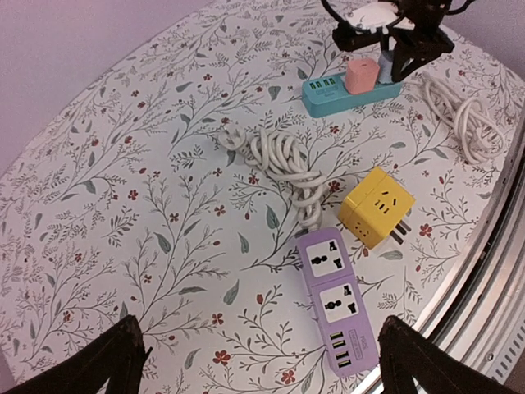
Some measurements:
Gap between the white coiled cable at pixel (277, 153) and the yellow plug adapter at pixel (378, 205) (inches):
0.8
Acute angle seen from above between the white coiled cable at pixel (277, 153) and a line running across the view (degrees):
48
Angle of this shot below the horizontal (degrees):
66
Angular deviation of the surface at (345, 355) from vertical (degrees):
90
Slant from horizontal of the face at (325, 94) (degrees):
5
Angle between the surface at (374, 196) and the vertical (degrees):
89
